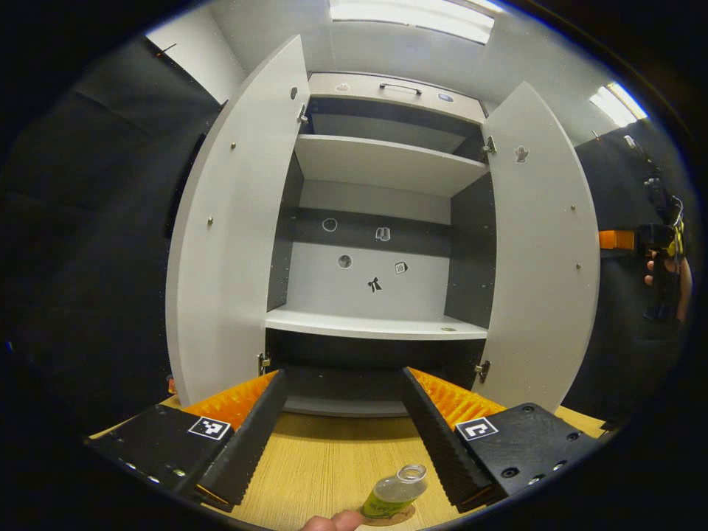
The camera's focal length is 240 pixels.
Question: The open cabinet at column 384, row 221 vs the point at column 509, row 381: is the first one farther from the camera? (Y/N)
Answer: Y

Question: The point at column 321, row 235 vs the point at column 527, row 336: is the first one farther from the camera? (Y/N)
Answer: Y

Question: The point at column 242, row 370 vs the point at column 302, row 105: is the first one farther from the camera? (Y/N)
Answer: N

